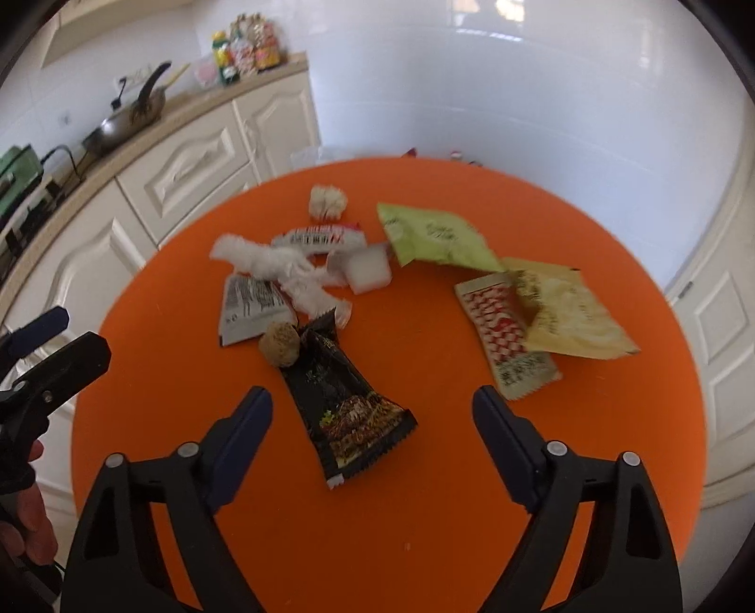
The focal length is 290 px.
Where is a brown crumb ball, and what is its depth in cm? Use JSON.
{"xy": [279, 348], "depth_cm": 16.4}
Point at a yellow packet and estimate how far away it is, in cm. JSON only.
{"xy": [571, 316], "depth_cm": 16.4}
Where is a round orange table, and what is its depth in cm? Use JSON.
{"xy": [424, 518], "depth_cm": 11.9}
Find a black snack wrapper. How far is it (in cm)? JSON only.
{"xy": [349, 415], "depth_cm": 14.4}
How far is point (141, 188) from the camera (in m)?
0.48
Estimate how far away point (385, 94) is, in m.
0.86
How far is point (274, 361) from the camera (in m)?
0.17
